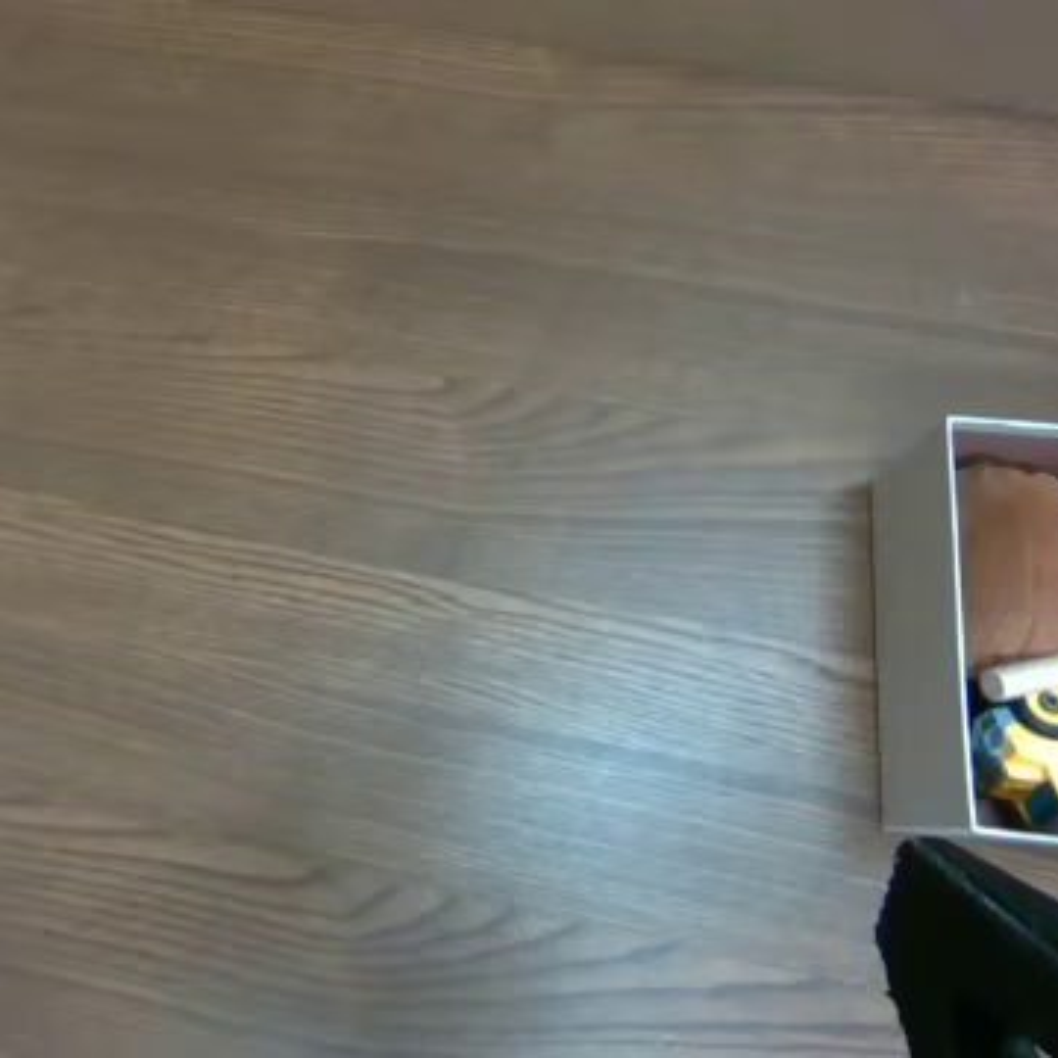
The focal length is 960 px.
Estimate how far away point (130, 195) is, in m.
0.618
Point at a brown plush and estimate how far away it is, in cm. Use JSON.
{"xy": [1024, 589], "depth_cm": 44.2}
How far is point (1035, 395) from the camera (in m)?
0.556
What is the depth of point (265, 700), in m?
0.519
